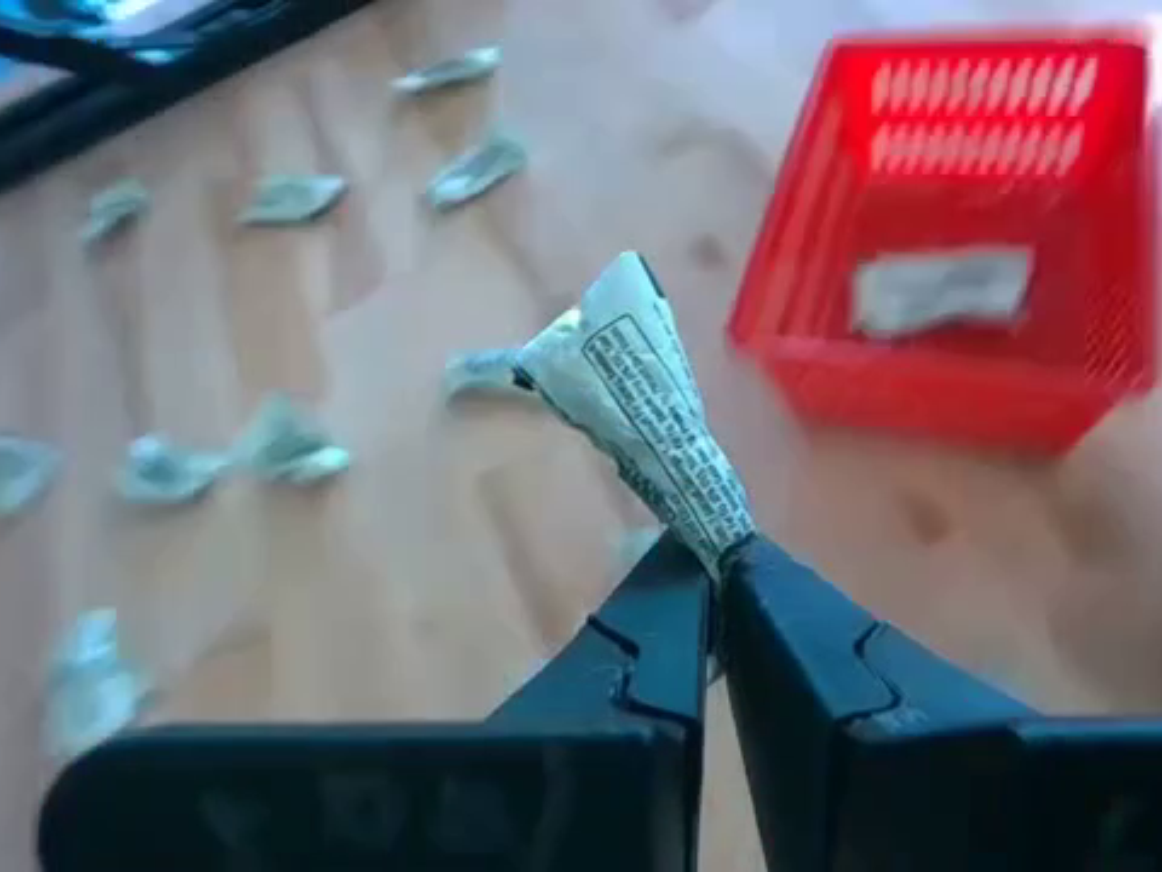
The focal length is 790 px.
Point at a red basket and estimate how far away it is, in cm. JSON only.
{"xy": [979, 141], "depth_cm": 30.5}
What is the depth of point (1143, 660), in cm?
21.1
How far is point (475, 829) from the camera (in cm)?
3.5
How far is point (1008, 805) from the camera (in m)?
0.039
